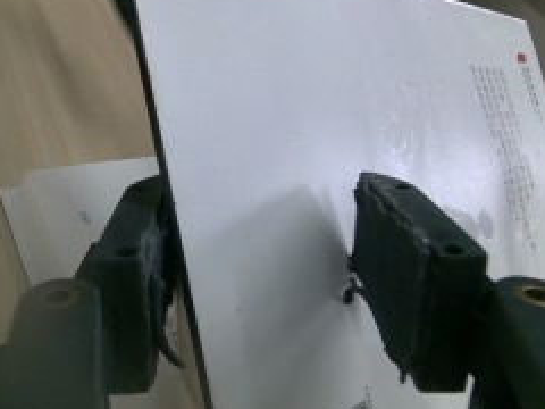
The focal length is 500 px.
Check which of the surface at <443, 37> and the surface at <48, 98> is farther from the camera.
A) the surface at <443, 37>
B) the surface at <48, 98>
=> B
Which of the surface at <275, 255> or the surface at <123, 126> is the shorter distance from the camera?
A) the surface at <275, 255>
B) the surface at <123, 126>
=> A
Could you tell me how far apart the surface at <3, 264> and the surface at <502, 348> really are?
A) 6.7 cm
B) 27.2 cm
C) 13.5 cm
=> C
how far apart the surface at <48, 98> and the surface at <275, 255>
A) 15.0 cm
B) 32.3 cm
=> A
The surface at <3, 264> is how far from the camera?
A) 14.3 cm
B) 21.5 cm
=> A
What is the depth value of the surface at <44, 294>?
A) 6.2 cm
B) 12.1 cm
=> A
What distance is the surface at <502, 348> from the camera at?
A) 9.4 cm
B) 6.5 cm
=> B
